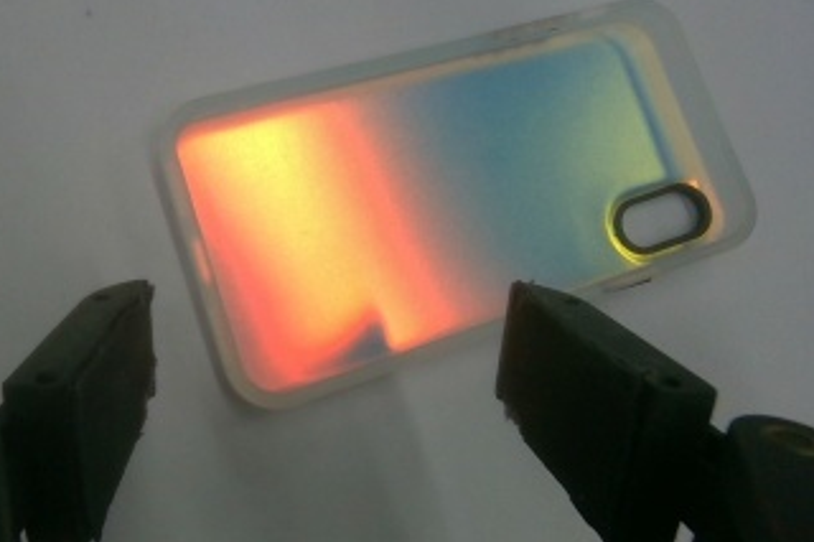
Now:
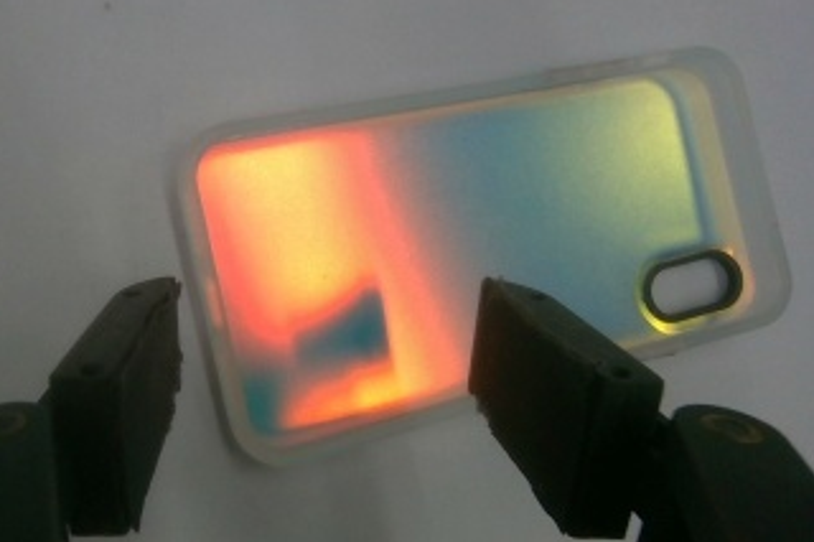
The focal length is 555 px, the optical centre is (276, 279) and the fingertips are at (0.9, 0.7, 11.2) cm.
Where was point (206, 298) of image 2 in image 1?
[194, 259]
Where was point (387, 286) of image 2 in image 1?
[369, 239]
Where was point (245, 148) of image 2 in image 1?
[223, 127]
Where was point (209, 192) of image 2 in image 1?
[190, 163]
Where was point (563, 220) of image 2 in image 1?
[528, 168]
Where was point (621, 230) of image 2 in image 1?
[587, 173]
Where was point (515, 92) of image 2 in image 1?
[467, 56]
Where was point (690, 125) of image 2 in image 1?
[639, 73]
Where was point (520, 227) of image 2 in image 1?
[487, 177]
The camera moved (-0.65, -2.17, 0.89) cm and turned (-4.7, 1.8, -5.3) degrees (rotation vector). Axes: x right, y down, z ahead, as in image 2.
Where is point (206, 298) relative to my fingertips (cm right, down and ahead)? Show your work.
In image 1: (194, 259)
Lens distortion: small
With the camera's turn undone = (194, 259) rotated by (4.7, -1.8, 5.3) degrees = (180, 205)
Shift in y = 205 - 298 = -93 px
Pixels from centre = 205 - 279 = -74 px
Depth = (focal length × move down - pixels from centre × move ahead) / shift = (555 × (-2.17) - (-74) × 0.89) / (-93) = (-1204.35 - (-65.86)) / (-93) = -1138.49 / (-93) = 12.2 cm
Right of the camera = (x - centre x) × depth / focal length = (206 - 276) × 12.2 / 555 = -1.5 cm
Down from the camera = (y - centre y) × depth / focal length = (298 - 279) × 12.2 / 555 = 0.4 cm
Offset = (right, down, depth) - fingertips = (-1.5, 0.4, 12.2) - (0.9, 0.7, 11.2) = (-2.4, -0.3, 1.0) cm
Between the fingers? maybe
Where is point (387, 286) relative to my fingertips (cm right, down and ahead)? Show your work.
In image 1: (369, 239)
Lens distortion: small
With the camera's turn undone = (369, 239) rotated by (4.7, -1.8, 5.3) degrees = (357, 201)
Shift in y = 201 - 286 = -85 px
Pixels from centre = 201 - 279 = -78 px
Depth = (focal length × move down - pixels from centre × move ahead) / shift = (555 × (-2.17) - (-78) × 0.89) / (-85) = (-1204.35 - (-69.42)) / (-85) = -1134.93 / (-85) = 13.4 cm
Right of the camera = (x - centre x) × depth / focal length = (387 - 276) × 13.4 / 555 = 2.7 cm
Down from the camera = (y - centre y) × depth / focal length = (286 - 279) × 13.4 / 555 = 0.2 cm
Offset = (right, down, depth) - fingertips = (2.7, 0.2, 13.4) - (0.9, 0.7, 11.2) = (1.8, -0.5, 2.2) cm
Between the fingers? no
